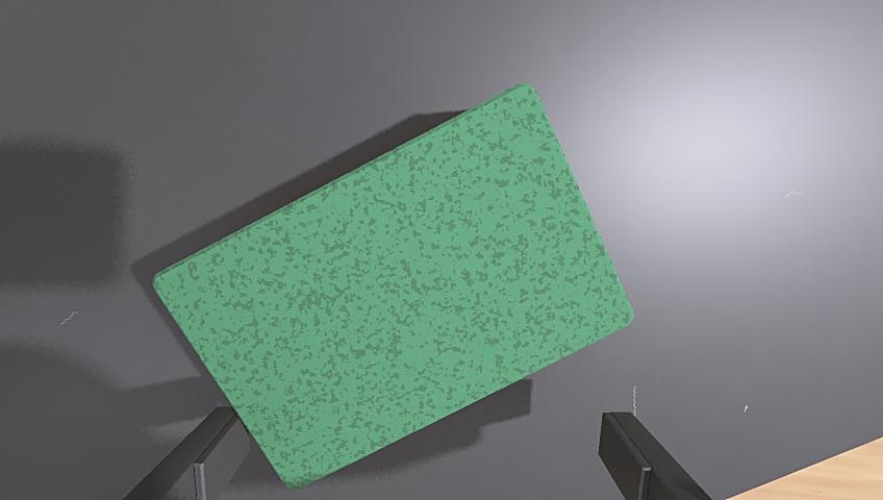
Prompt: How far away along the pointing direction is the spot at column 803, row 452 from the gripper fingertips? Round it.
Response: 3 centimeters.

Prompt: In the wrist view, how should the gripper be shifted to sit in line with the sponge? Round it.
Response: 1 centimeter to the left, then 4 centimeters up.

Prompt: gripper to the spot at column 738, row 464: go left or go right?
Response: Right.

